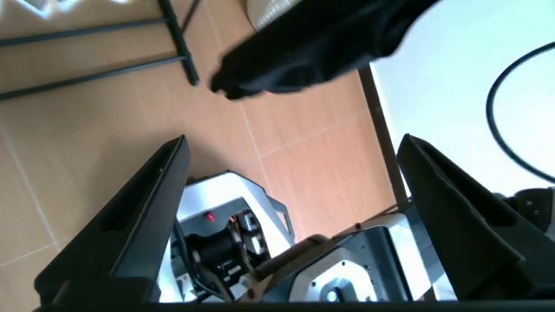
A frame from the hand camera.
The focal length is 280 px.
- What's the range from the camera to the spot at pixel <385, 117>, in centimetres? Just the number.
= 170.3
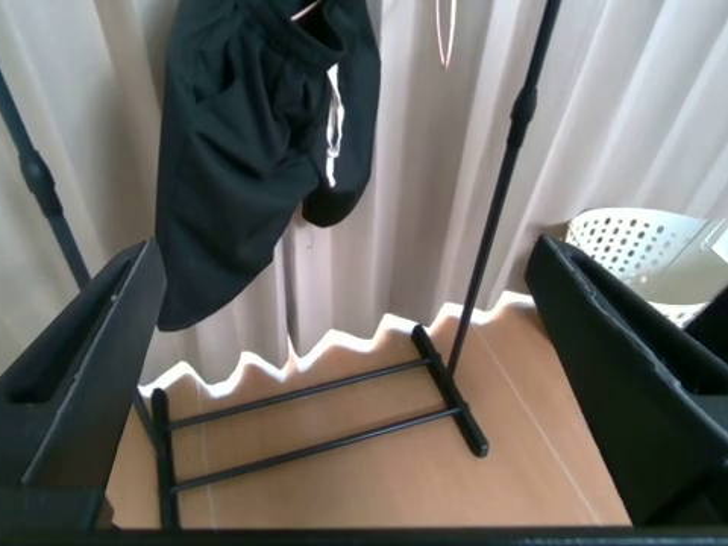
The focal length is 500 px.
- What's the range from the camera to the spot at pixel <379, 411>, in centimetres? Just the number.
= 133.3
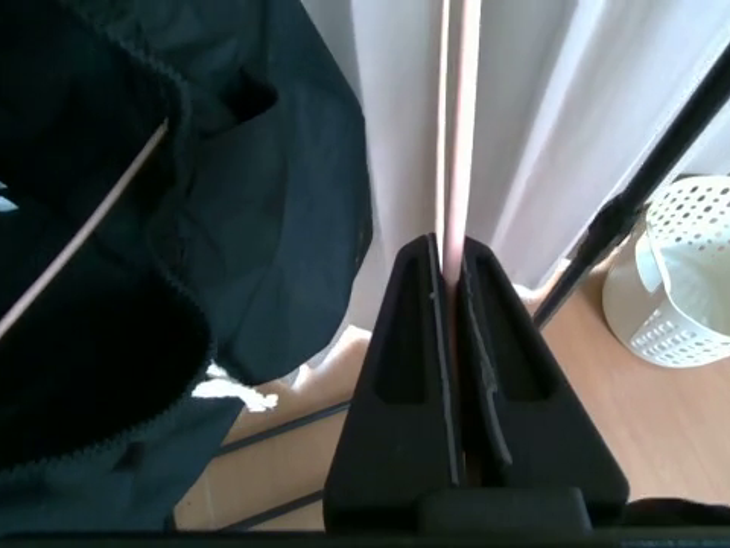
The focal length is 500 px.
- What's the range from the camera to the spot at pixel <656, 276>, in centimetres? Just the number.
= 95.8
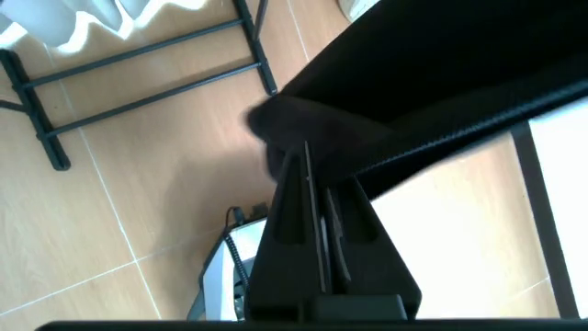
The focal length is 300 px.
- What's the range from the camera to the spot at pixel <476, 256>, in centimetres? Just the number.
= 133.8
